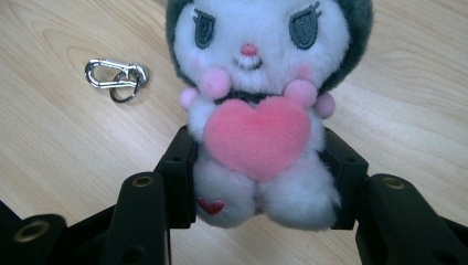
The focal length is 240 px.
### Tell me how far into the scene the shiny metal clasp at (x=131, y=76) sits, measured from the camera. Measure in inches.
7.7 inches

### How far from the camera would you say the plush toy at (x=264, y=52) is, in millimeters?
74 millimeters

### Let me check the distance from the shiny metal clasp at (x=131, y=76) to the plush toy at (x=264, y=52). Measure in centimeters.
15.5 centimeters

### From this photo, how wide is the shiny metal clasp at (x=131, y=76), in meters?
0.031 meters

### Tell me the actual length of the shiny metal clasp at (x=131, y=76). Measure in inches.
1.8 inches

